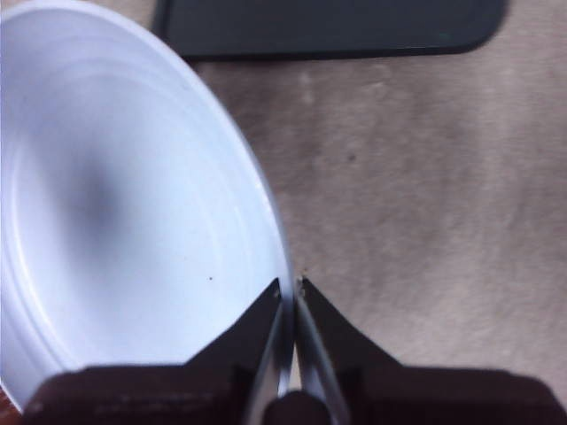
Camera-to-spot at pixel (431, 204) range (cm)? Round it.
24 cm
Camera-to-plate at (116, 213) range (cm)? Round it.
18 cm
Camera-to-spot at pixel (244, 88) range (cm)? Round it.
30 cm
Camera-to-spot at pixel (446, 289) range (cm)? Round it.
23 cm
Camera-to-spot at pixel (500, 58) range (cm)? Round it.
23 cm
